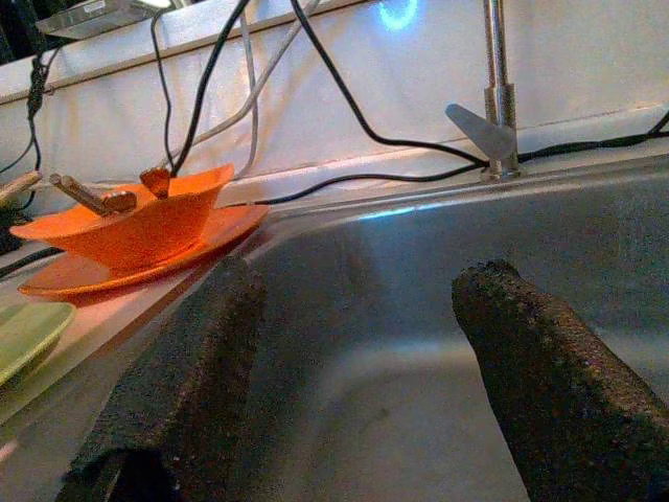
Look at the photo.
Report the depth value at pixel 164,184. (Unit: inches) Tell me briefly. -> The camera is separated from pixel 164,184 by 12.3in.
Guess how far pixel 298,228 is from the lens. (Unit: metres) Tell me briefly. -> From where the picture was taken, pixel 298,228 is about 0.416m away.
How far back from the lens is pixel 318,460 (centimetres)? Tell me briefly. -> In this image, the depth of pixel 318,460 is roughly 35.9cm.
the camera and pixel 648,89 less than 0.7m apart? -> yep
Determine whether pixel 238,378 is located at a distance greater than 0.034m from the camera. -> yep
